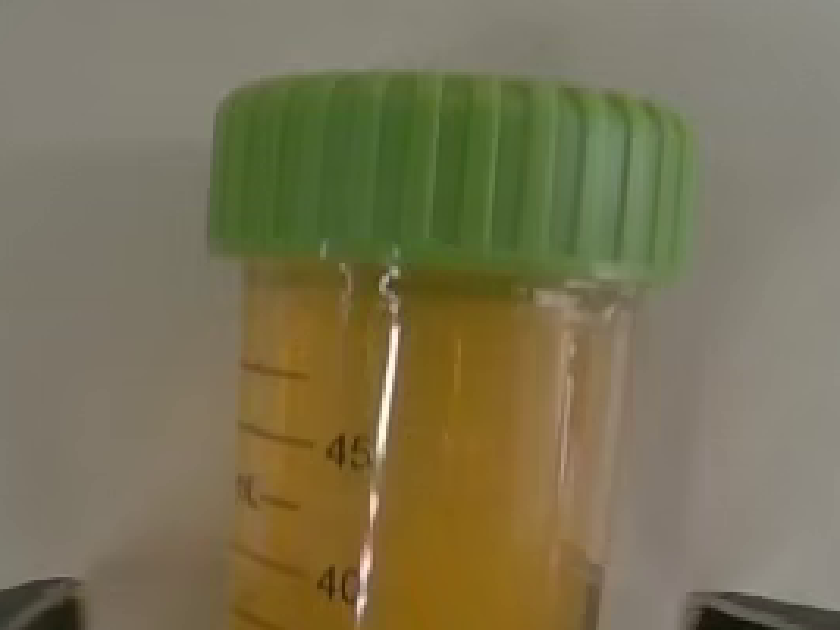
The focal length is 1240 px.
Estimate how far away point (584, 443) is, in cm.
9.1
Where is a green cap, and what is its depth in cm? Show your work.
Location: (377, 167)
Endpoints: (213, 156), (691, 190)
Size in pixels = √((691 − 213)² + (190 − 156)²) = 479 px
Physical size ≈ 3.5 cm
Distance from the camera = focal length × physical size / size in pixels = 1240 × 3.5 / 479 = 9.1 cm
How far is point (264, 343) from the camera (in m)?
0.093
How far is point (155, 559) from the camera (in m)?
0.115
